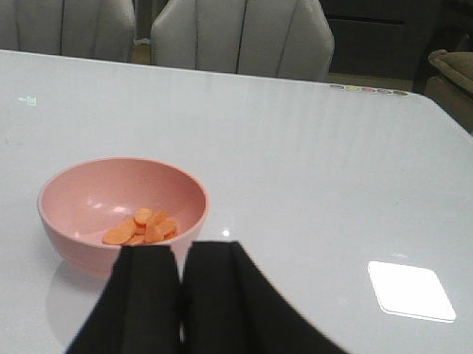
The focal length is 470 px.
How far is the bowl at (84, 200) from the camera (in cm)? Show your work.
Physical size ~ 13.5 cm
Edge pixels: (46, 231), (207, 194)
Size in the image = sqrt((207 - 46)**2 + (231 - 194)**2) = 165 px
Depth = focal length * physical size / size in the image = 470 * 13.5 / 165 = 38.5 cm
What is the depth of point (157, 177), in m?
0.432
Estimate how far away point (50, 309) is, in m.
0.336
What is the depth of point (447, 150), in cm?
63.5
